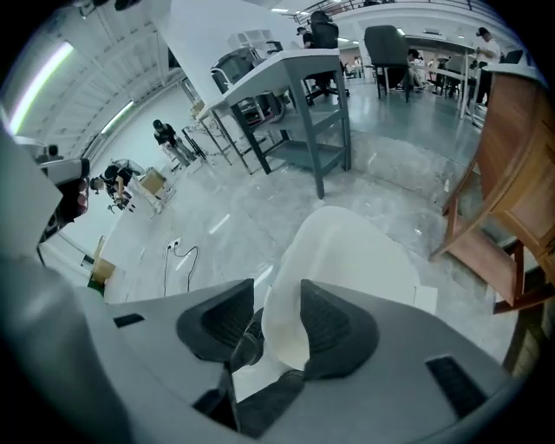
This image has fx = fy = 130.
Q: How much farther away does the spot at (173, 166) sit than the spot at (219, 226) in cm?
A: Roughly 283.5 cm.
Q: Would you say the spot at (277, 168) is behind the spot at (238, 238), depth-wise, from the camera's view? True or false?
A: True.
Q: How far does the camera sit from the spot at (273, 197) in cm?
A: Roughly 101.6 cm.
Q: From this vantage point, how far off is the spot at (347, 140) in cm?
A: Roughly 71.4 cm.
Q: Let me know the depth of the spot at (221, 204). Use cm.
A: Roughly 125.0 cm.
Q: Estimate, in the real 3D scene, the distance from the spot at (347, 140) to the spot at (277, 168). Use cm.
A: Roughly 69.3 cm.
